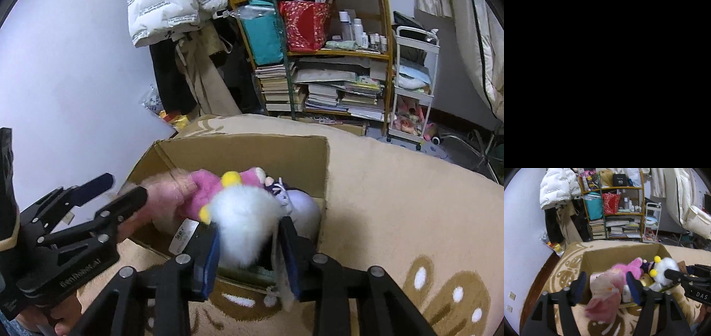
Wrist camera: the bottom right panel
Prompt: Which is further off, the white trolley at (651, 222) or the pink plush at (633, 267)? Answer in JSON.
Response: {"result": "white trolley"}

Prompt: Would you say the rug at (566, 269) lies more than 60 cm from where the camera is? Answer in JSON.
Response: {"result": false}

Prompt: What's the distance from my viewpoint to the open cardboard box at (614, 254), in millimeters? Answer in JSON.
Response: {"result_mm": 233}

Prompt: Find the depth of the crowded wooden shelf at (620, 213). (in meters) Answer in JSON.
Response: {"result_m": 0.846}

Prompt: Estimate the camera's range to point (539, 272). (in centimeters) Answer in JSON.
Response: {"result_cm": 77.5}

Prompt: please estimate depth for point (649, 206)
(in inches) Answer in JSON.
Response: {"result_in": 27.1}

